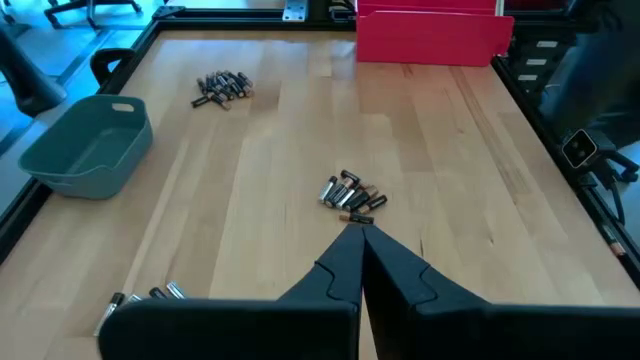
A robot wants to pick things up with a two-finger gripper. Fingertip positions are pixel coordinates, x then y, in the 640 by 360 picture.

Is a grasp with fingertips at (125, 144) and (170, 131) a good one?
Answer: Yes

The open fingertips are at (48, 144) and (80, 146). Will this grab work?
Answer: Yes

